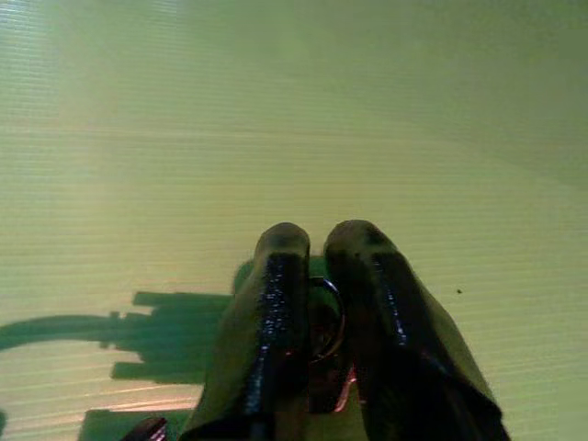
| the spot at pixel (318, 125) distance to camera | 6.1 inches |
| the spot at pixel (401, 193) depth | 5.5 inches |
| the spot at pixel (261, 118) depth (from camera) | 6.0 inches |
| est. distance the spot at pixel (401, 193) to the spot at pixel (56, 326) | 4.7 inches |
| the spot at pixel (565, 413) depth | 4.4 inches |
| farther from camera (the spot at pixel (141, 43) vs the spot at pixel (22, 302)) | the spot at pixel (141, 43) |
